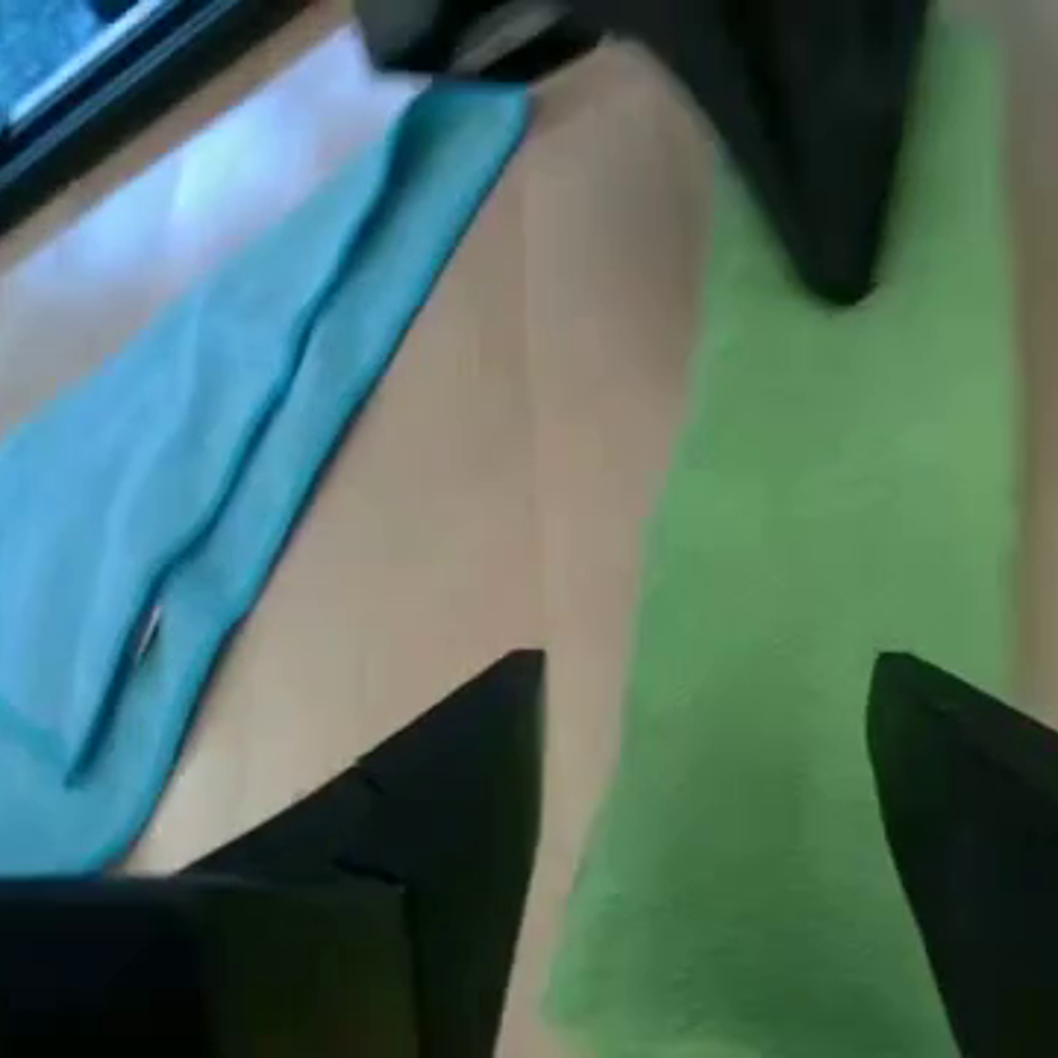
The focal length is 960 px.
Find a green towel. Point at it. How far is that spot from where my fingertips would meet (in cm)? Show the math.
Where the fingertips would meet: at (717, 704), depth ≈ 11.0 cm
Green towel: at (833, 548), depth ≈ 18.2 cm
Forward = object depth − fingertip depth = 18.2 − 11.0 = 7.2 cm
Right of the fingertips ≈ 2.9 cm
Down from the fingertips ≈ -1.7 cm
Distance = √(forward² + right² + down²) = √(7.2² + 2.9² + (-1.7)²) = 7.9 cm
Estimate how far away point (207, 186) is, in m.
0.418
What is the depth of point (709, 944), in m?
0.160
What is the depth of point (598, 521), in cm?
21.6
